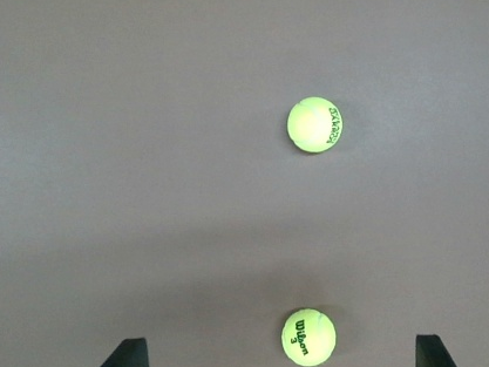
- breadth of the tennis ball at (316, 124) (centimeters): 7
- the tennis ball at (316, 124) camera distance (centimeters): 53
